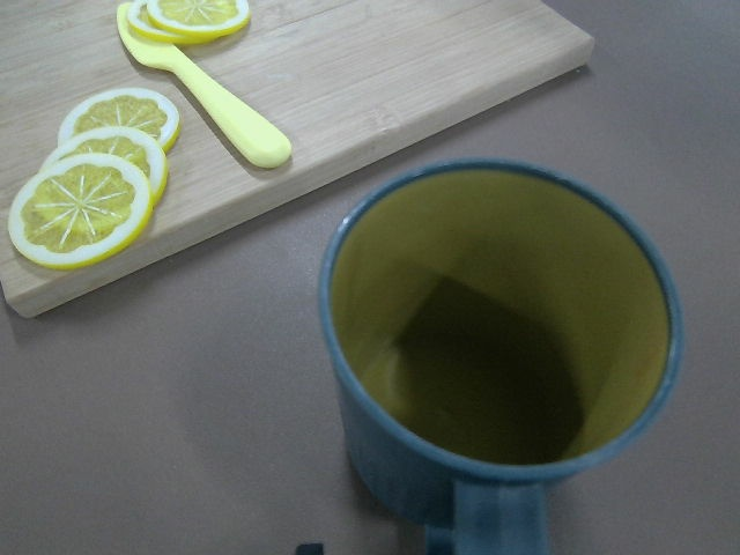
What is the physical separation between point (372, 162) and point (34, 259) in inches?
6.25

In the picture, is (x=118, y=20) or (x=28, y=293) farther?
(x=118, y=20)

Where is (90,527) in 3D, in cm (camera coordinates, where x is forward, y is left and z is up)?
(18.5, 9.7, -8.5)

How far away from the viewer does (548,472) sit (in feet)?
0.33

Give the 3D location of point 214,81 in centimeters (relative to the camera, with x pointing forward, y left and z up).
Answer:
(28.7, 8.3, 10.7)

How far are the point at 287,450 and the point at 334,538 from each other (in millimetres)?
35

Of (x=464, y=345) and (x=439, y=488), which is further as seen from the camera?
(x=464, y=345)

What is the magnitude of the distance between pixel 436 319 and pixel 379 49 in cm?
17.7

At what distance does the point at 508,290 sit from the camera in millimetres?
182

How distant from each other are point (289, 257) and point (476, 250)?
0.10 metres

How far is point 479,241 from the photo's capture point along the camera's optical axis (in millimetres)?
168

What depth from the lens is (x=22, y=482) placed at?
193 millimetres

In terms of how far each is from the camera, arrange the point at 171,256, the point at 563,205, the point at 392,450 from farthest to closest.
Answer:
the point at 171,256, the point at 563,205, the point at 392,450

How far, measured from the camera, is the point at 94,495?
19.1 cm

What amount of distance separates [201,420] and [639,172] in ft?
0.79

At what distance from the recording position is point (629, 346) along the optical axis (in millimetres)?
137

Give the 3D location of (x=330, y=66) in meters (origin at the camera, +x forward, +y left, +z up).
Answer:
(0.296, 0.022, 0.118)

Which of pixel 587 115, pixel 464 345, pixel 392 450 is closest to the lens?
pixel 392 450

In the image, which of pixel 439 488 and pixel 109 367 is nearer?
pixel 439 488

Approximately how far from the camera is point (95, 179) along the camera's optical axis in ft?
0.77

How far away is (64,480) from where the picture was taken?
19.3 cm

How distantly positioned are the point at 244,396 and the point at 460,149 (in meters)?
0.17

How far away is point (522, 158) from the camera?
0.922ft
